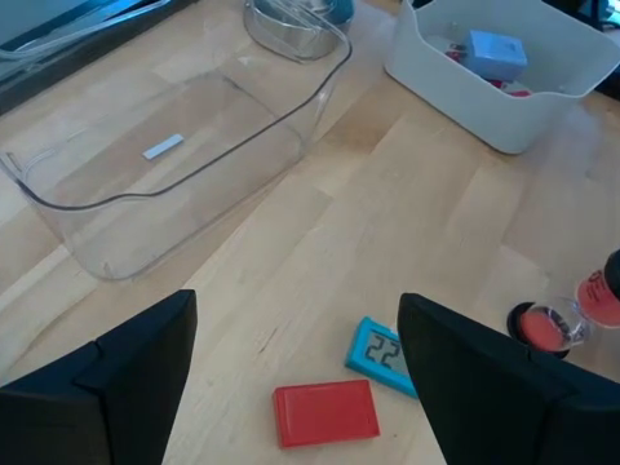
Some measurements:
Annotating this image, I draw a line starting at the teal digital clock and ending at the gripper. Does it head right or left? Left.
Starting from the middle of the photo, should the arm slide right or left to touch the white bin seen at column 499, row 78? Right.
